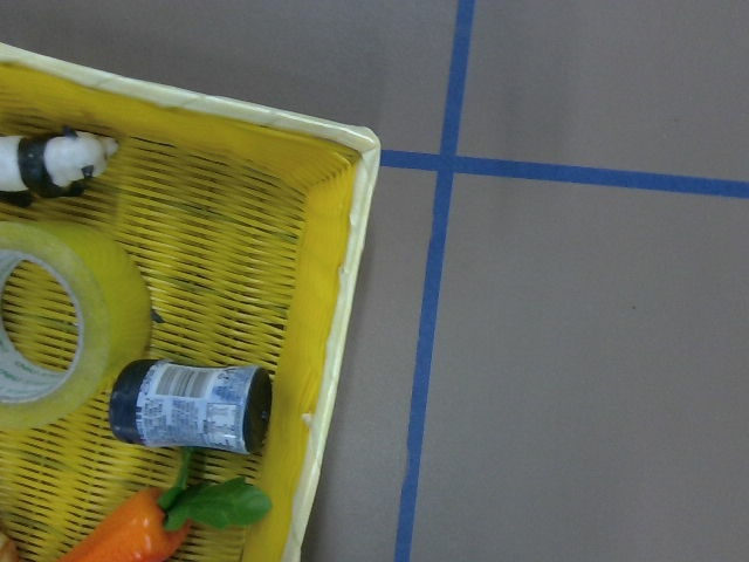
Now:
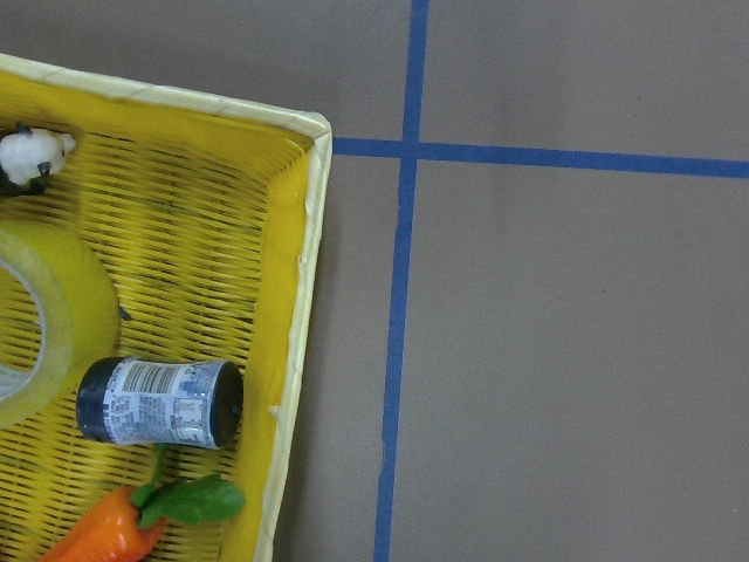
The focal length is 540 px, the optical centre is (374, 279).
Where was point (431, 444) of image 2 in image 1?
[455, 455]
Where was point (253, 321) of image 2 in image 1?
[285, 327]
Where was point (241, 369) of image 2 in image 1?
[271, 374]
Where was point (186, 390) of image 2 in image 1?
[220, 395]
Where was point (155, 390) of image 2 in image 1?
[188, 394]
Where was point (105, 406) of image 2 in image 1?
[138, 409]
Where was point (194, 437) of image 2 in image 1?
[226, 442]
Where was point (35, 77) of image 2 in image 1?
[87, 82]
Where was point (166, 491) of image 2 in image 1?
[192, 493]
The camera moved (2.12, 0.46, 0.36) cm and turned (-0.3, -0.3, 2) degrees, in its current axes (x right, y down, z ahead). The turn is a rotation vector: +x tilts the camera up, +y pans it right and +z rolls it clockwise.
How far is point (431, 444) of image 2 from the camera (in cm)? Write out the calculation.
Match in image 1: (455, 455)
Lens distortion: small
Without the rotation = (455, 455) rotated by (0.3, 0.3, -2) degrees = (464, 449)
Shift in x = 464 - 431 = 33 px
Pixels from centre = 464 - 374 = 90 px
Depth = (focal length * move right - pixels from centre * move ahead) / shift = (540 * 2.12 - 90 * 0.36) / 33 = (1144.8 - 32.4) / 33 = 1112.4 / 33 = 33.7 cm
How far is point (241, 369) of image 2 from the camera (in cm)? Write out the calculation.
Match in image 1: (271, 374)
Lens distortion: small
Without the rotation = (271, 374) rotated by (0.3, 0.3, -2) degrees = (277, 374)
Shift in x = 277 - 241 = 36 px
Pixels from centre = 277 - 374 = -97 px
Depth = (focal length * move right - pixels from centre * move ahead) / shift = (540 * 2.12 - (-97) * 0.36) / 36 = (1144.8 - (-34.92)) / 36 = 1179.72 / 36 = 32.8 cm
